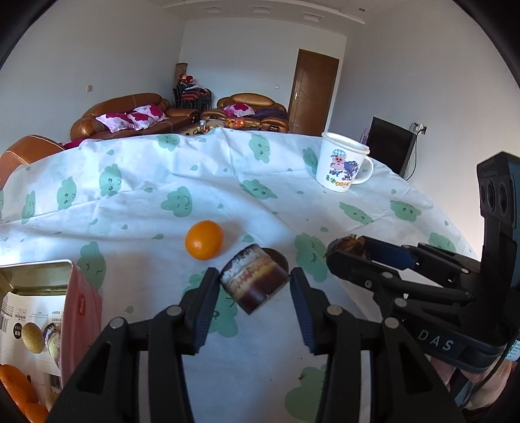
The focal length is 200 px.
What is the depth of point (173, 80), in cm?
323.1
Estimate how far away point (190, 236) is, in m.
0.179
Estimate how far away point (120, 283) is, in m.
0.147
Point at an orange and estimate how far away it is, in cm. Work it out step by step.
Position in the image: (204, 237)
Edge pixels: (196, 258), (212, 221)
Size in the image = sqrt((212 - 196)**2 + (258 - 221)**2) = 40 px
Real size ~ 3.9 cm
Depth = focal length * real size / size in the image = 200 * 3.9 / 40 = 19.5 cm
